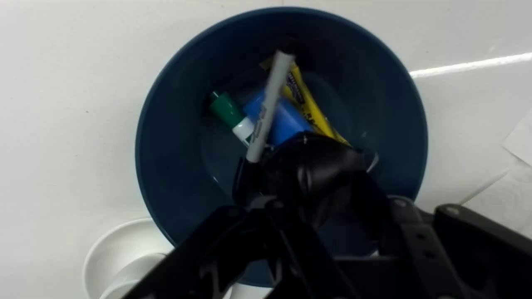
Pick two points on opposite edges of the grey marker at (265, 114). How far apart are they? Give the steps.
Actual span ≈ 7.5 cm
Edge pixels: (249, 162), (286, 53)
Span in pixels = √((286 − 249)² + (162 − 53)²) = 115 px
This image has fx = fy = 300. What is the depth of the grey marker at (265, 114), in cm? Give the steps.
Depth = focal length × actual span ÷ span in pixels = 300 × 7.5 ÷ 115 = 19.6 cm
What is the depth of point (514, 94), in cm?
24.9
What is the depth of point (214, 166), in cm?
24.3
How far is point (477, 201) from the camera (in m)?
0.27
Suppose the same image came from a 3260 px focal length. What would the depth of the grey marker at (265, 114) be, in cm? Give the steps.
Depth = focal length × actual span ÷ span in pixels = 3260 × 7.5 ÷ 115 = 212.6 cm
